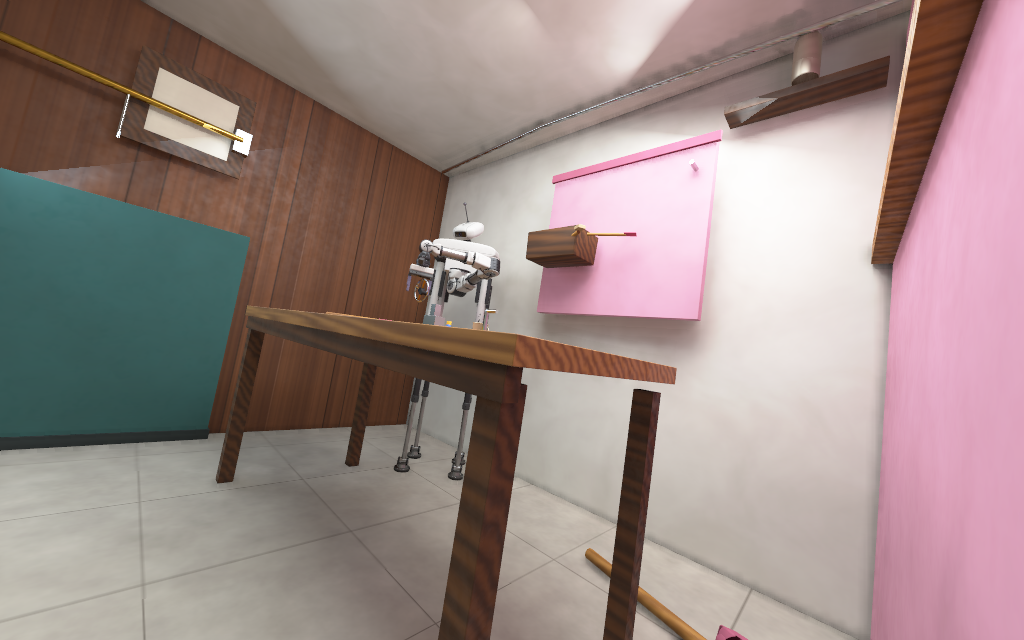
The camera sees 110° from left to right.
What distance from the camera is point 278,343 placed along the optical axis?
2.59 metres

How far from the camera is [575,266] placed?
2.10 m

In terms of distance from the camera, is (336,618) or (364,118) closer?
(336,618)

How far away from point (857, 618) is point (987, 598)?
147.8cm

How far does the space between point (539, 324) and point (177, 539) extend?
78.23 inches

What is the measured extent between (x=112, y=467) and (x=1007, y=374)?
9.127 ft

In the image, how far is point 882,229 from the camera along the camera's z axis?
1.13m

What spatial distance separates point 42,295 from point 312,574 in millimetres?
1986

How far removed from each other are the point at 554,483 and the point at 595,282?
1.25m

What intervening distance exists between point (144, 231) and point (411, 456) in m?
2.02

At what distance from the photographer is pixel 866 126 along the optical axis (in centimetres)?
150.4

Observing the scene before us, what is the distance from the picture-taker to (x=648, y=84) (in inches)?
79.25

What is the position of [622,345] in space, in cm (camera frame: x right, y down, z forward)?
(63.5, 14.7, 206.6)

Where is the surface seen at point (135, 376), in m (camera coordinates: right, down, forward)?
(-2.100, 0.315, 2.004)

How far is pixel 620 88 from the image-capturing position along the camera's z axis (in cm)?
212.0

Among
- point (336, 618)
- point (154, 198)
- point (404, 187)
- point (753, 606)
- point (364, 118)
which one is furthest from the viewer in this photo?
point (404, 187)

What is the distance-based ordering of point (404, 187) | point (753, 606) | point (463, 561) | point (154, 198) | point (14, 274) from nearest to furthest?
1. point (463, 561)
2. point (753, 606)
3. point (14, 274)
4. point (154, 198)
5. point (404, 187)

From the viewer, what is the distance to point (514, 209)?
2.88m

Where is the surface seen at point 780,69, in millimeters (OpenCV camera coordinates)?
(1313, -1225, 1758)

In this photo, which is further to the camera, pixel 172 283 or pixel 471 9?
pixel 172 283

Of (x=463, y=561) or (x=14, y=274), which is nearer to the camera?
(x=463, y=561)

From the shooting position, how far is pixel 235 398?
5.690 ft

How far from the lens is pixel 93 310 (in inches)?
74.04
